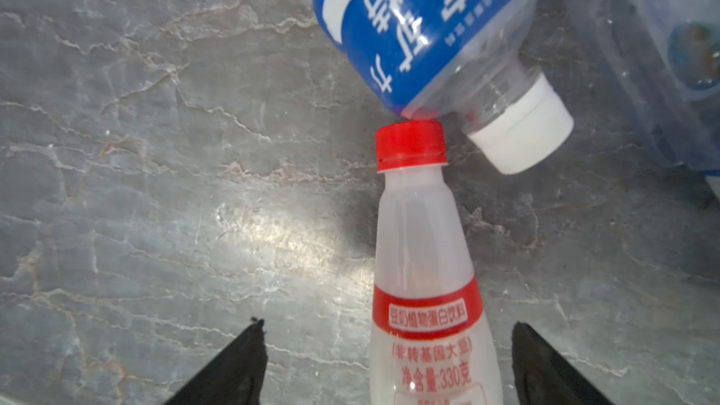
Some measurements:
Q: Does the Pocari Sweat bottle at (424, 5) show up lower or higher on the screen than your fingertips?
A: Higher
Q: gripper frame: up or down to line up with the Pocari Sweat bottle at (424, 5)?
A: Up
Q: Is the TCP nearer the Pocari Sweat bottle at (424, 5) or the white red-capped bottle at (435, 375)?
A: The white red-capped bottle
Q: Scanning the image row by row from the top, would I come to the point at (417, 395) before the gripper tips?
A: No
